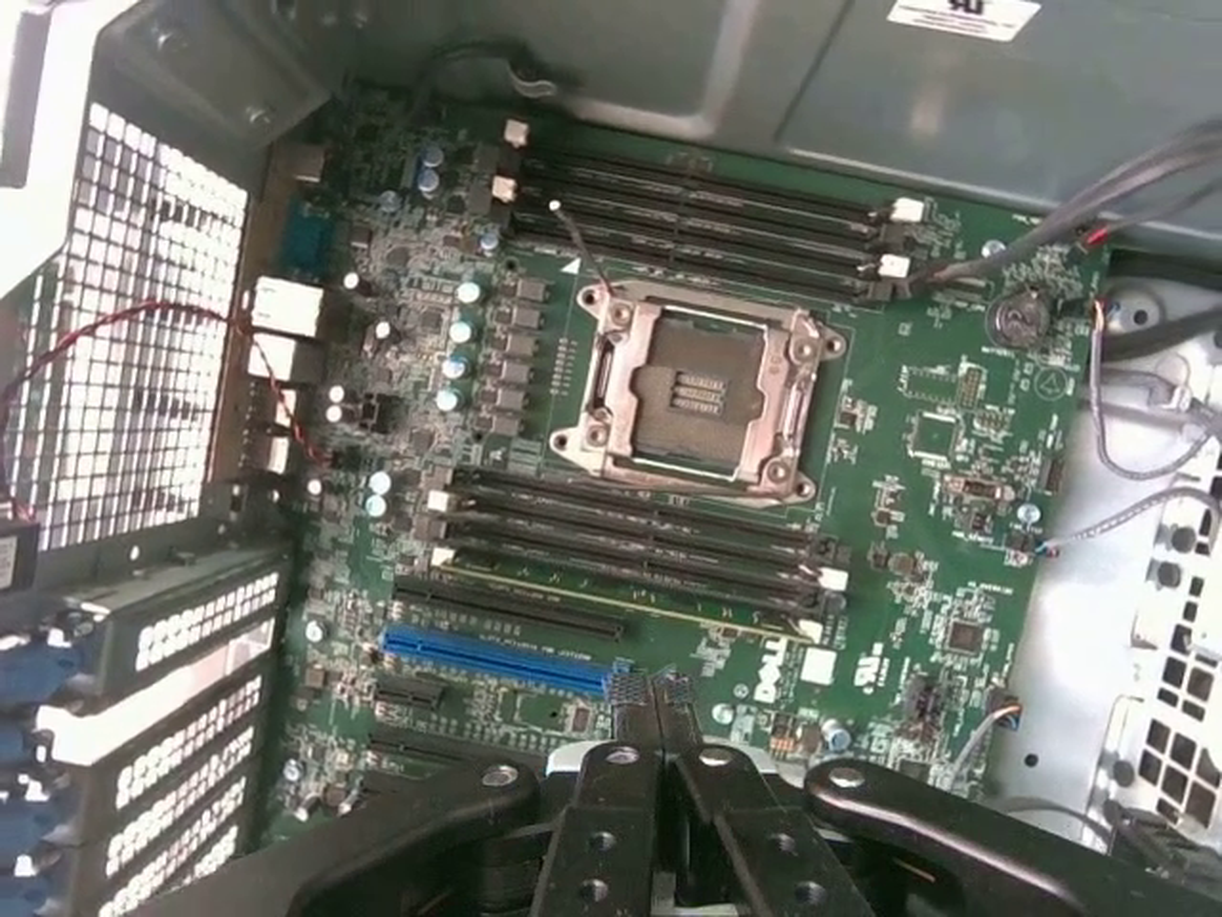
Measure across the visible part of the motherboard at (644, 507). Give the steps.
True size: about 27.5 cm
Edges: (326, 463), (1035, 563)
Size in pixels = sqrt((1035 - 326)^2 + (563 - 463)^2) = 716 px
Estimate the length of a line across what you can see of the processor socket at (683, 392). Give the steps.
True size: about 8.4 cm
Edges: (588, 375), (806, 414)
Size in pixels = sqrt((806 - 588)^2 + (414 - 375)^2) = 221 px
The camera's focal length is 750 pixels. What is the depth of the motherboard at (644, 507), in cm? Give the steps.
Depth = focal length * true size / size in pixels = 750 * 27.5 / 716 = 28.8 cm
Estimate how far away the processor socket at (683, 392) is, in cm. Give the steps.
Depth = focal length * true size / size in pixels = 750 * 8.4 / 221 = 28.5 cm
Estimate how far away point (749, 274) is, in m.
0.28
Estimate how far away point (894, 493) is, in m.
0.29
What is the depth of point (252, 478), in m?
0.28
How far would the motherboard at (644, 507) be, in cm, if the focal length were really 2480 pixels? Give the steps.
Depth = focal length * true size / size in pixels = 2480 * 27.5 / 716 = 95.3 cm
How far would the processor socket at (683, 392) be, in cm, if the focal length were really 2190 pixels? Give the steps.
Depth = focal length * true size / size in pixels = 2190 * 8.4 / 221 = 83.2 cm
